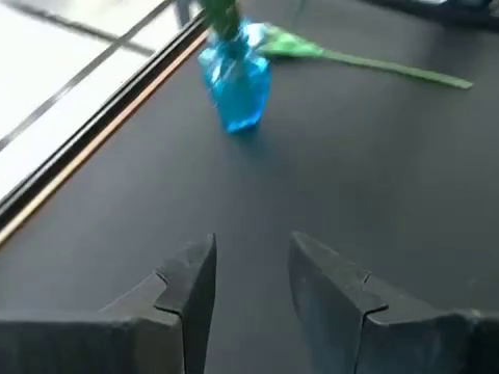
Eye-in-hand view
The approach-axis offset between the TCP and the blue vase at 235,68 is eleven inches.
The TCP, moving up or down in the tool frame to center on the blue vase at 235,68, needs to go two inches up.
